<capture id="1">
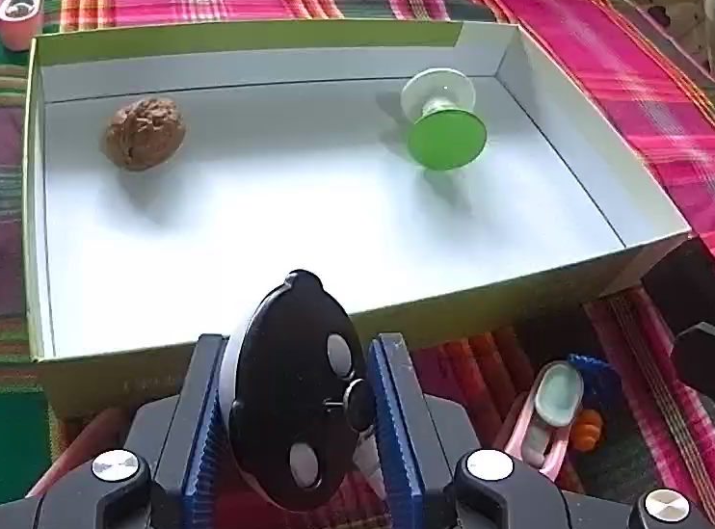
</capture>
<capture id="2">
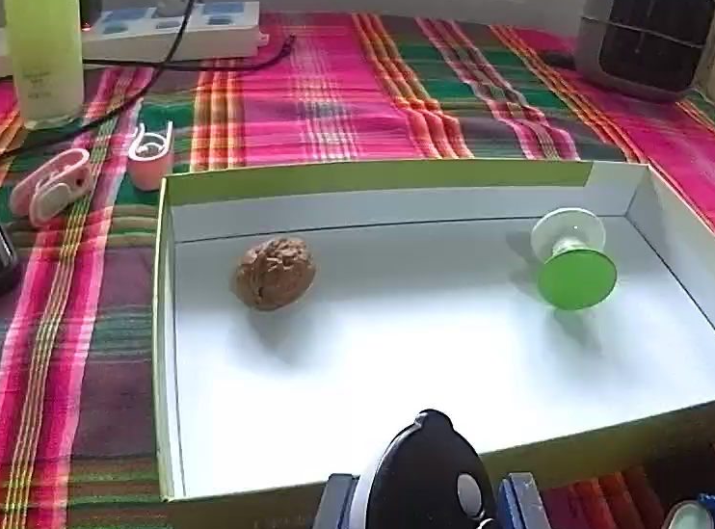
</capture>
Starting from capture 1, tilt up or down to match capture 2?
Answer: up
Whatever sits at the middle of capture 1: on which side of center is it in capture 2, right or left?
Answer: right
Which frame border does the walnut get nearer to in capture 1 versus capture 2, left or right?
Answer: left
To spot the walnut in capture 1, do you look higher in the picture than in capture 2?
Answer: yes
